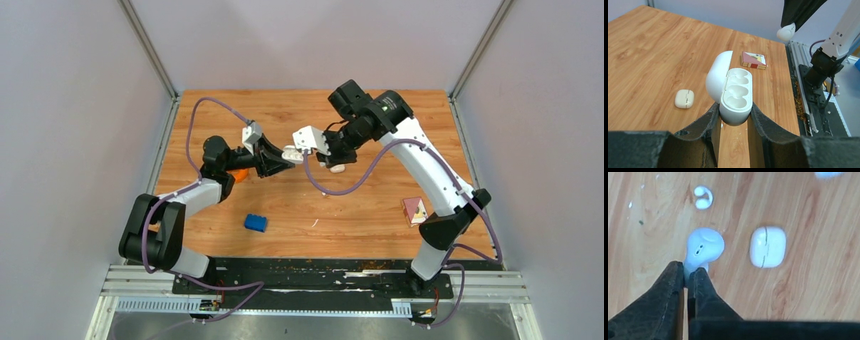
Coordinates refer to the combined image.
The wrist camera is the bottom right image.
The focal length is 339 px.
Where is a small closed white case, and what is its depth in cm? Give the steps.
Pixel: (768, 246)
Edge pixels: (767, 226), (767, 267)
Apparent span = 267 - 226 = 41 px
Physical span ≈ 5.3 cm
Depth = focal length × physical span / apparent span = 339 × 5.3 / 41 = 43.8 cm
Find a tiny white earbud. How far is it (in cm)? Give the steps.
Pixel: (704, 245)
Edge pixels: (686, 250), (719, 256)
Apparent span = √((719 - 686)² + (256 - 250)²) = 34 px
Physical span ≈ 1.4 cm
Depth = focal length × physical span / apparent span = 339 × 1.4 / 34 = 14.0 cm
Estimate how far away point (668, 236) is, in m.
0.42
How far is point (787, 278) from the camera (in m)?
0.47
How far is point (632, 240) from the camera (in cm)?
41.7
